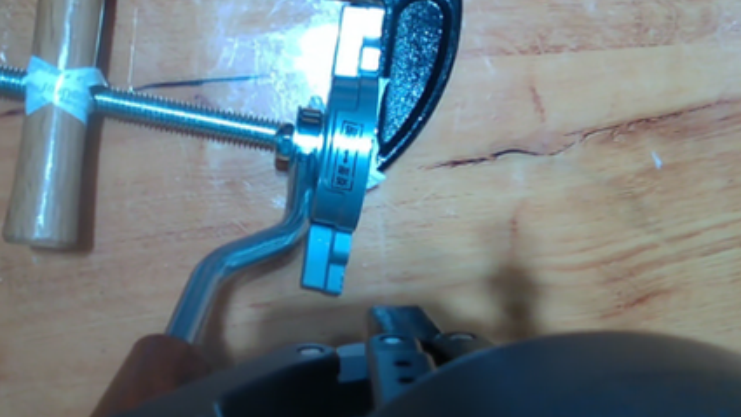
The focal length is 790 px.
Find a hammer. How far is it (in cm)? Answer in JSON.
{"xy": [40, 220], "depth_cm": 38.7}
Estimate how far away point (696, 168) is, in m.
0.426
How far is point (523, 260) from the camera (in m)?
0.429
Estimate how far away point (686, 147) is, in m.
0.426
